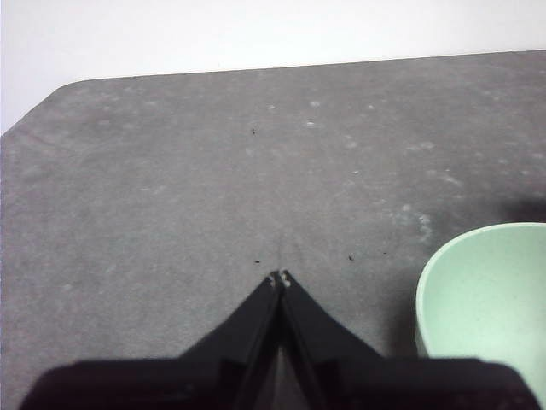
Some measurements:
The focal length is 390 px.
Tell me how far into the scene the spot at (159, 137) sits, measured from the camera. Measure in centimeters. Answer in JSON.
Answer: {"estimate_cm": 51.3}
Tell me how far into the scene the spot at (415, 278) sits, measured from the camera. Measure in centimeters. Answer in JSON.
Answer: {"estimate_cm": 28.9}
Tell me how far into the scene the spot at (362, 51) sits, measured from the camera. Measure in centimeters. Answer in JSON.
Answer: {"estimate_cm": 73.7}
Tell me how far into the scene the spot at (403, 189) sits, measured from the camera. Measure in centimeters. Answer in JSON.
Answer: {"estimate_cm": 38.8}
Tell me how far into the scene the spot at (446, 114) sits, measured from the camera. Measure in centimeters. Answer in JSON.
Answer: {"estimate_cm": 52.8}
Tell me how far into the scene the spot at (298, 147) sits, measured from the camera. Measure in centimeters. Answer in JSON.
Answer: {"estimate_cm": 47.4}
